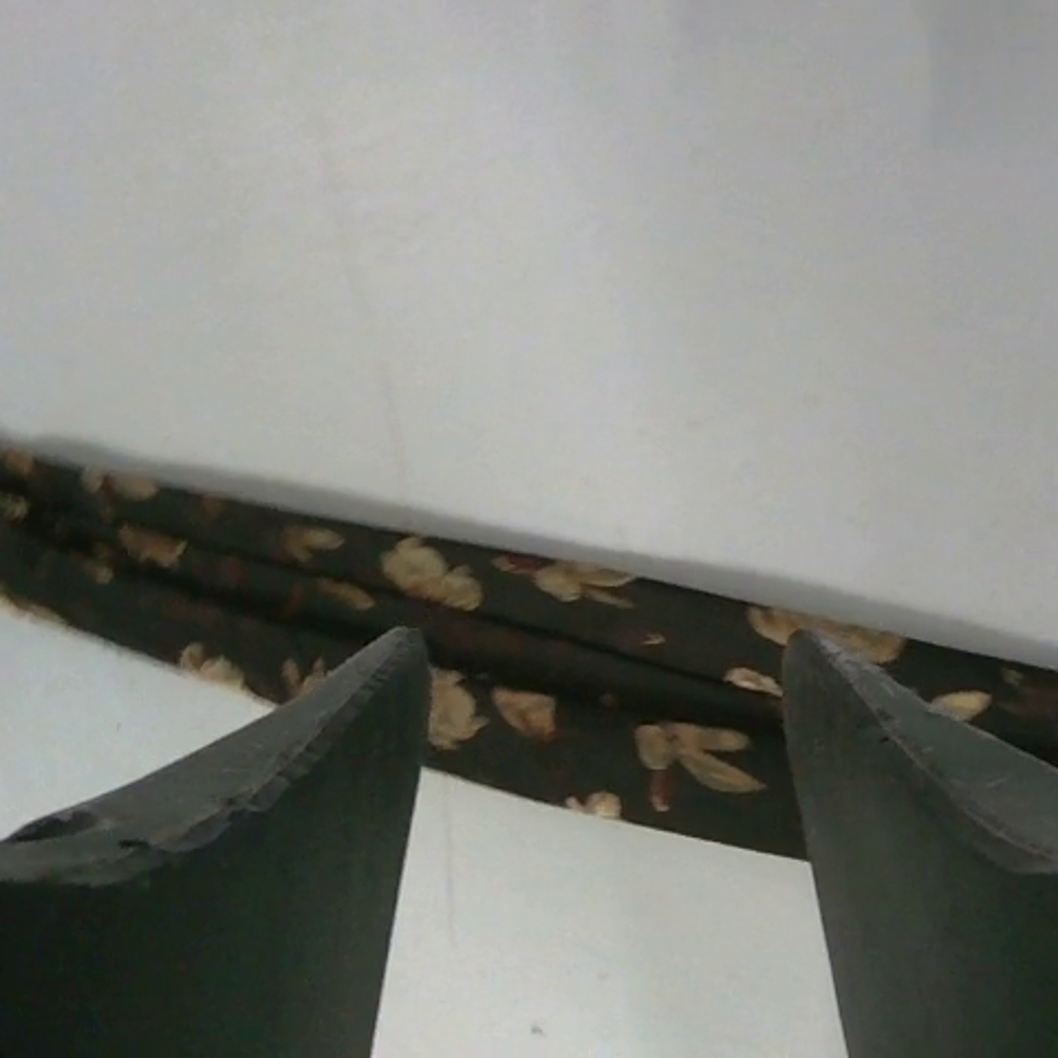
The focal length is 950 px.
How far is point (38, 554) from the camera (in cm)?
31.9
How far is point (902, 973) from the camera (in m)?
0.091
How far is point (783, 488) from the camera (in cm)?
23.9
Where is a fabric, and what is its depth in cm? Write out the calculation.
Location: (607, 671)
Endpoints: (659, 827), (712, 597)
Size in the image = √((712 - 659)² + (827 - 597)²) = 236 px
True size ≈ 6.3 cm
Depth = focal length × true size / size in the image = 950 × 6.3 / 236 = 25.4 cm
